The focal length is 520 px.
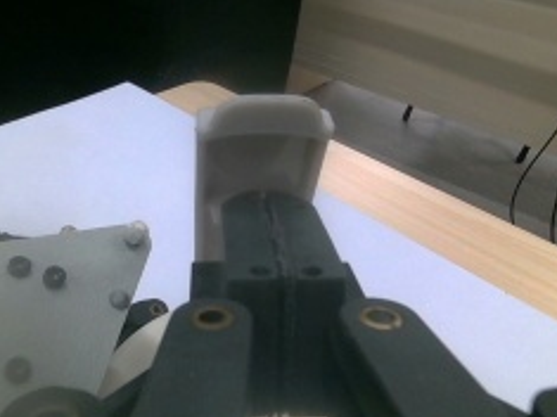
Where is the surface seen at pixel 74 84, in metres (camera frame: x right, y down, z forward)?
(-0.331, -0.203, 0.802)

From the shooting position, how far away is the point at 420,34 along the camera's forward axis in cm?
139.9

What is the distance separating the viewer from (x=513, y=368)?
0.926 feet

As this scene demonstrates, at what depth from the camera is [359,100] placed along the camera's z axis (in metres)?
2.11

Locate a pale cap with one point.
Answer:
[261,138]

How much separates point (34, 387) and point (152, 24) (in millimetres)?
904

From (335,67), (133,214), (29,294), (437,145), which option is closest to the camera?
(29,294)

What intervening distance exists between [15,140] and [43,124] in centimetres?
3.4

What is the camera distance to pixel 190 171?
40.2 cm

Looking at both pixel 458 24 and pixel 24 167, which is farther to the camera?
pixel 458 24

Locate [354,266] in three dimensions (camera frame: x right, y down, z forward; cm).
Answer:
(4.6, 3.6, 33.1)

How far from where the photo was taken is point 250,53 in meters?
1.15

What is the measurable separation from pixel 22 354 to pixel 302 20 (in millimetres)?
1631

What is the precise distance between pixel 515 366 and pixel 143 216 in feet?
0.79

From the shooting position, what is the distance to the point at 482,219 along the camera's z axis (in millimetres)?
424

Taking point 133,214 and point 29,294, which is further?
point 133,214

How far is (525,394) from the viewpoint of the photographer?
27.0 centimetres

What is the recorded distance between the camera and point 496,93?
1358 mm
